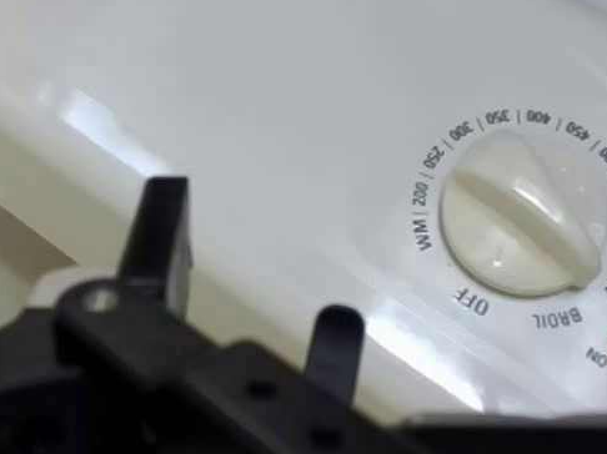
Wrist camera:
For my lab report, what is the width of the white knob? Answer in cm. Number only. 3.7
